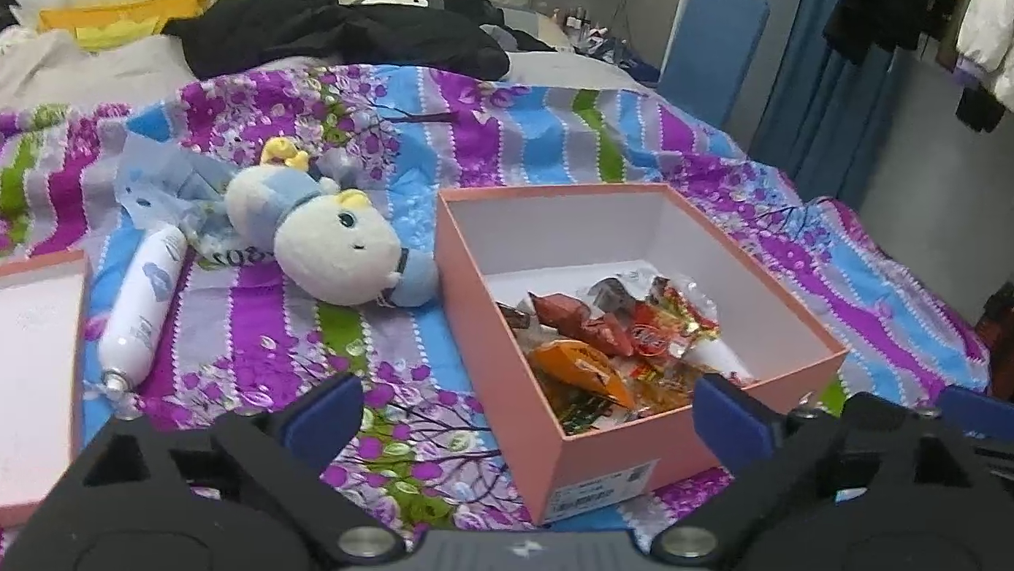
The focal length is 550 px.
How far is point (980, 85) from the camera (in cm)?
90.7
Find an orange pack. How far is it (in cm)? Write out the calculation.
Pixel: (579, 370)
Endpoints: (535, 347), (624, 383)
Size in pixels = √((624 − 535)² + (383 − 347)²) = 96 px
Actual size ≈ 8.8 cm
Depth = focal length × actual size / size in pixels = 550 × 8.8 / 96 = 50.4 cm
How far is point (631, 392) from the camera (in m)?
0.53
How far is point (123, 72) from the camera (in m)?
0.85
